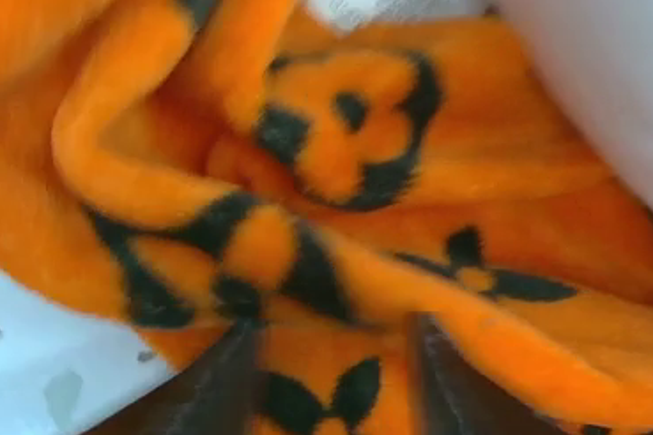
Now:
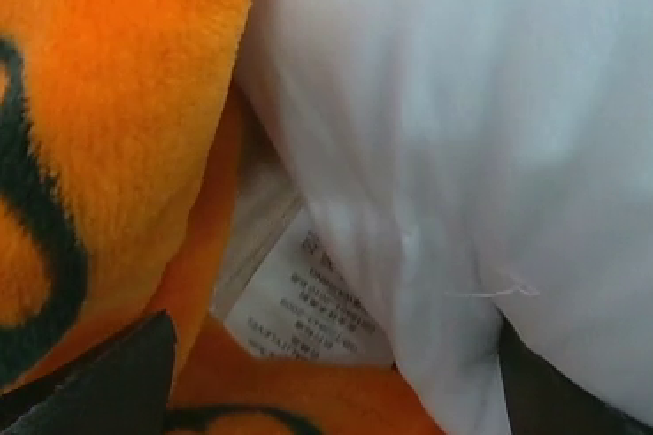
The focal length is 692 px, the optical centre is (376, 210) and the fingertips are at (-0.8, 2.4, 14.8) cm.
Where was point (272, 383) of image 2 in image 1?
[367, 39]
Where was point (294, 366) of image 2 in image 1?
[385, 29]
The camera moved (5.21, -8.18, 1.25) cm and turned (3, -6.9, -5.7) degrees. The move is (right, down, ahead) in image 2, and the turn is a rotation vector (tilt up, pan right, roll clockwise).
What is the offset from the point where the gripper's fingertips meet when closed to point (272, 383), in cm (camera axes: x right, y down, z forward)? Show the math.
Same point in image 1: (367, 39)
Lens distortion: small
With the camera's turn undone = (367, 39) rotated by (-3, 6.9, 5.7) degrees = (465, 80)
Disparity in y = 80 - 383 = -303 px
Pixels from centre = 80 - 210 = -130 px
Depth = (focal length * move down - pixels from centre * move ahead) / disparity = (692 * (-8.18) - (-130) * 1.25) / (-303) = (-5660.56 - (-162.5)) / (-303) = -5498.06 / (-303) = 18.1 cm
Right of the camera = (x - centre x) * depth / focal length = (272 - 376) * 18.1 / 692 = -2.7 cm
Down from the camera = (y - centre y) * depth / focal length = (383 - 210) * 18.1 / 692 = 4.5 cm
From the fingertips = (right, down, depth) - fingertips = (-2.7, 4.5, 18.1) - (-0.8, 2.4, 14.8) = (-1.9, 2.1, 3.3) cm
Between the fingers? no
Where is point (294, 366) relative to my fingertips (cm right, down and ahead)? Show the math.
Same point in image 1: (385, 29)
Lens distortion: small
With the camera's turn undone = (385, 29) rotated by (-3, 6.9, 5.7) degrees = (484, 71)
Disparity in y = 71 - 366 = -295 px
Pixels from centre = 71 - 210 = -139 px
Depth = (focal length * move down - pixels from centre * move ahead) / disparity = (692 * (-8.18) - (-139) * 1.25) / (-295) = (-5660.56 - (-173.75)) / (-295) = -5486.81 / (-295) = 18.6 cm
Right of the camera = (x - centre x) * depth / focal length = (294 - 376) * 18.6 / 692 = -2.2 cm
Down from the camera = (y - centre y) * depth / focal length = (366 - 210) * 18.6 / 692 = 4.2 cm
From the fingertips = (right, down, depth) - fingertips = (-2.2, 4.2, 18.6) - (-0.8, 2.4, 14.8) = (-1.4, 1.8, 3.8) cm
Between the fingers? no
